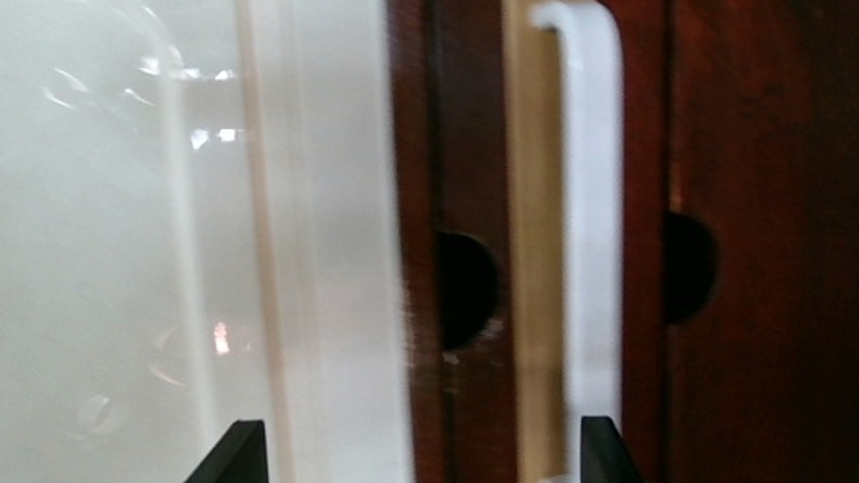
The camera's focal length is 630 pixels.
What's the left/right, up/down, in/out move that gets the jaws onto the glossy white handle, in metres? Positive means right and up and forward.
[0.045, 0.098, 0.022]
